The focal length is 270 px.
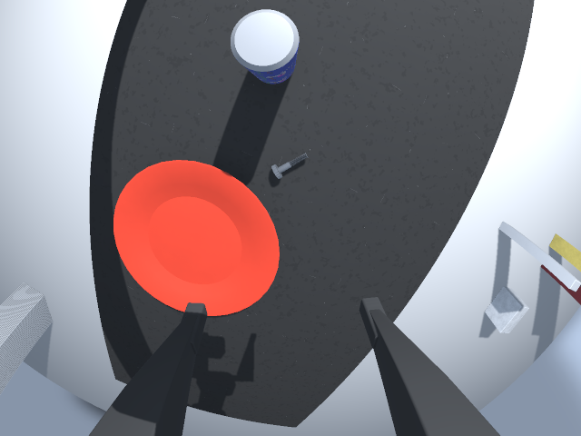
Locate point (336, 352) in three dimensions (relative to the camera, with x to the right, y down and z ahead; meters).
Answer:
(0.096, 0.281, 0.502)

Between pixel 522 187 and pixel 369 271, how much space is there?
1698mm

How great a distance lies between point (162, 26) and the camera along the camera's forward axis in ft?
0.856

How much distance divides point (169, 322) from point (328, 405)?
2544 mm

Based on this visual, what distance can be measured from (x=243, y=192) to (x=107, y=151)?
8.92 inches

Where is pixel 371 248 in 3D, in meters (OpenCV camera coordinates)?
(0.125, 0.047, 0.397)

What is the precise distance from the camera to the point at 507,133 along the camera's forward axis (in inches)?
45.82

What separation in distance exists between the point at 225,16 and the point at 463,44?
327 millimetres

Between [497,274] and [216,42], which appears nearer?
[216,42]

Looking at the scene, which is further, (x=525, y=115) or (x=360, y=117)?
(x=525, y=115)

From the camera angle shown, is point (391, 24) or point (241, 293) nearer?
point (391, 24)

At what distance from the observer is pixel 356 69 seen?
11.51 inches

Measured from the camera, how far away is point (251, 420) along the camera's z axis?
2.150ft

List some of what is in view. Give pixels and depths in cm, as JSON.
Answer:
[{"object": "can", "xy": [266, 44], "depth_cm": 17.0}, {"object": "plate", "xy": [196, 237], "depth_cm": 38.3}, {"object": "bolt", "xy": [287, 165], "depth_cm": 33.1}]

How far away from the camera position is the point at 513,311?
1.452 meters

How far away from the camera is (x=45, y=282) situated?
162.9cm

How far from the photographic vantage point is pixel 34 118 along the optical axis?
108.0cm

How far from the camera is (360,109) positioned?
12.35 inches
